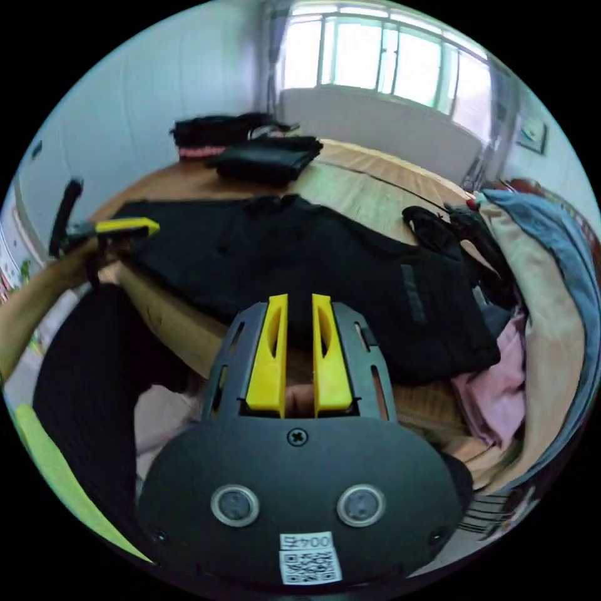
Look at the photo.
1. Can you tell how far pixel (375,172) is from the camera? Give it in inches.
24.1
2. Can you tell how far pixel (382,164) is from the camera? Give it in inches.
29.1
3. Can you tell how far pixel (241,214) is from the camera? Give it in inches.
12.3
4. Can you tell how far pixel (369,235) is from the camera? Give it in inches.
11.8
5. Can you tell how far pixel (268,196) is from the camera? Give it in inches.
12.9
